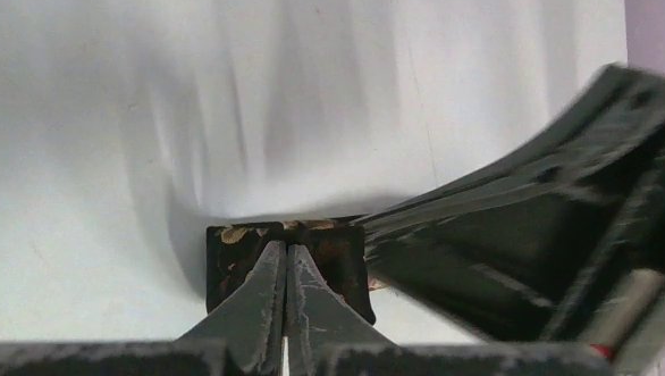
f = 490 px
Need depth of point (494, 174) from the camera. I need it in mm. Close to 178 millimetres.
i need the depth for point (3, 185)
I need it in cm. Depth: 13.3 centimetres.
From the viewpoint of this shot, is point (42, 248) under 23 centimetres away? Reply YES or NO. YES
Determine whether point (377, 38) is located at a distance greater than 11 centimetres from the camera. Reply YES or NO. YES
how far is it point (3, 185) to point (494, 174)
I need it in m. The distance is about 0.159 metres.
